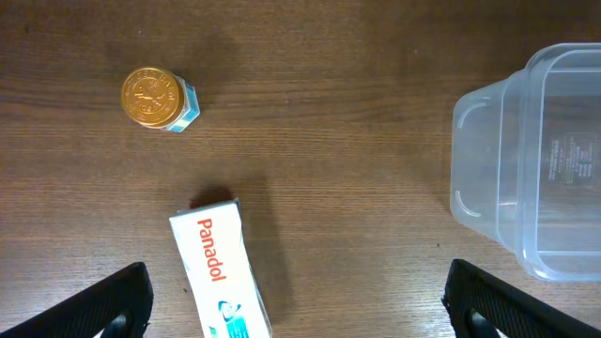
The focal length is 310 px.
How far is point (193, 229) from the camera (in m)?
0.22
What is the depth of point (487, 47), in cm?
26.2
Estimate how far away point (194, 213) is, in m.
0.22
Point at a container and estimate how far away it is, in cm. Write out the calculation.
Location: (527, 164)
Edge pixels: (525, 66), (525, 269)
Span in the image = 269 - 66 = 203 px
Actual span ≈ 11.4 cm
Distance = focal length * actual span / span in the image = 310 * 11.4 / 203 = 17.4 cm
